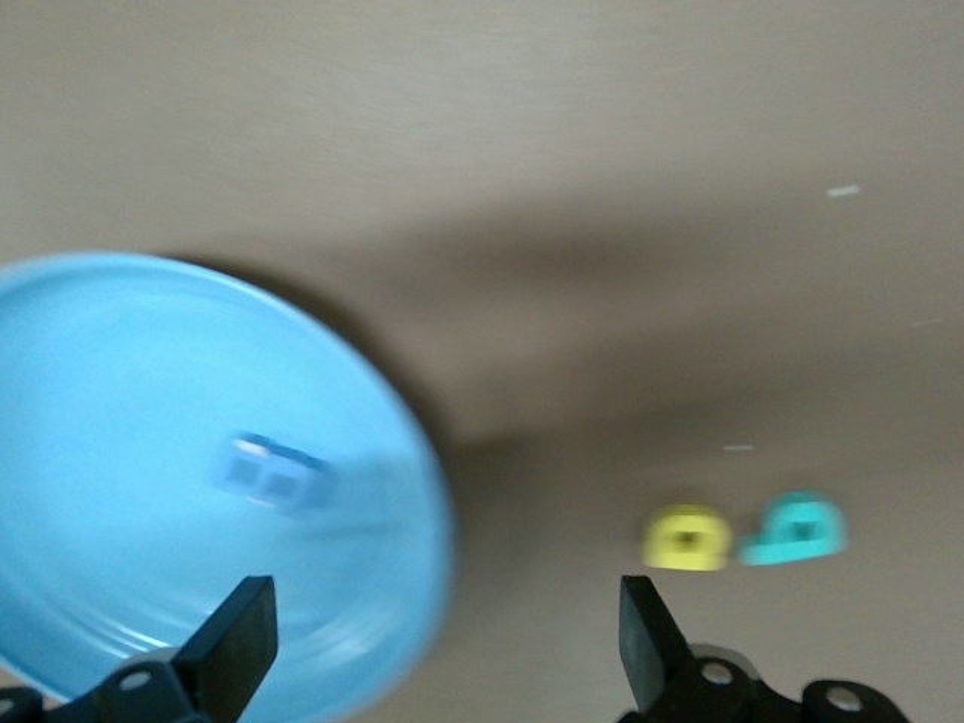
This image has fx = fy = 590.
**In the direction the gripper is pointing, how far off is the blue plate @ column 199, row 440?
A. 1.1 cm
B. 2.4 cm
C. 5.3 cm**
C

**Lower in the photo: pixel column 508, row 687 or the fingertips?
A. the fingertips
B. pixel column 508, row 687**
B

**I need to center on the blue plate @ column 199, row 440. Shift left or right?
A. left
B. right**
A

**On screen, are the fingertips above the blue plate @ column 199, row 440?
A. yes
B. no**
B

